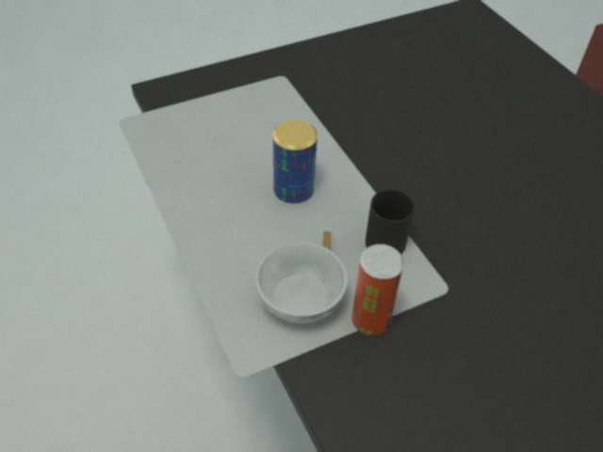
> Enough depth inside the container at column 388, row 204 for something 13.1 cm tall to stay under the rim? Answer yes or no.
No.
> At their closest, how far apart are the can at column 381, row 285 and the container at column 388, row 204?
8.3 cm.
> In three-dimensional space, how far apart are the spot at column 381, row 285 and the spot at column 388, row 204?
20.6 cm.
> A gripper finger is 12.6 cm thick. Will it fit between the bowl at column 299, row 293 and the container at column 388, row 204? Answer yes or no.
No.
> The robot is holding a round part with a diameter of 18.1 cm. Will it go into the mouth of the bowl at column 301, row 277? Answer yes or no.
No.
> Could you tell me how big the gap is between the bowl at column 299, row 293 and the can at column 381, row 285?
1.3 cm.
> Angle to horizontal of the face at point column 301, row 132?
0 degrees.
